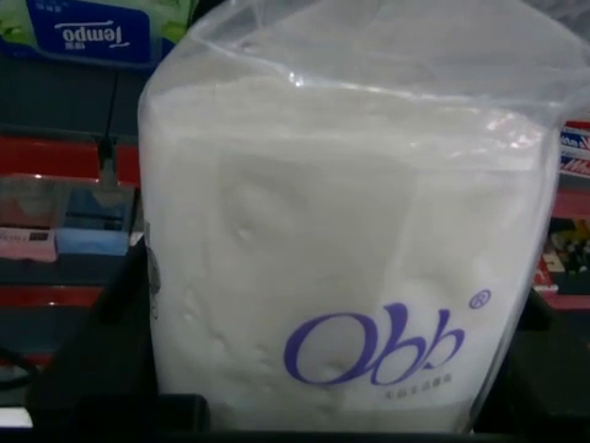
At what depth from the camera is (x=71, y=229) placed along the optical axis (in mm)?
670

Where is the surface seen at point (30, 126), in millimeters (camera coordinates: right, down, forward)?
(-231, -83, 335)

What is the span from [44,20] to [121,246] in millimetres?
439

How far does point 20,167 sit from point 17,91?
0.228ft

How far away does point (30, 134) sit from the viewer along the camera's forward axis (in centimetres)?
33.6

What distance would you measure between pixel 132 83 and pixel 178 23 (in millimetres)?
78

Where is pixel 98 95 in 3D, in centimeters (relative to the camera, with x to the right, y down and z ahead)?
(-18.6, -11.9, 36.8)

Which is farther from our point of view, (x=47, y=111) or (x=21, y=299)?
(x=21, y=299)

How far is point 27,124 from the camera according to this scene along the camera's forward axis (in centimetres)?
33.4

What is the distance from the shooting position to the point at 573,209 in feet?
1.684

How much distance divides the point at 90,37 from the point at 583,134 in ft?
1.784

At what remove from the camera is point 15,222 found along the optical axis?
0.652 m

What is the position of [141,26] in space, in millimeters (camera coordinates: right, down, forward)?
(-135, -171, 343)

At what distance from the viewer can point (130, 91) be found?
1.245ft

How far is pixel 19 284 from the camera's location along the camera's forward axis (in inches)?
25.46

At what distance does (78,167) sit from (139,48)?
0.124 meters

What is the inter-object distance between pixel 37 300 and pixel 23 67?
18.05 inches

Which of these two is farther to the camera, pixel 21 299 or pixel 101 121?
pixel 21 299

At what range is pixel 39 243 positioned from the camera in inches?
25.67

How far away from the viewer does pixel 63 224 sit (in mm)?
670
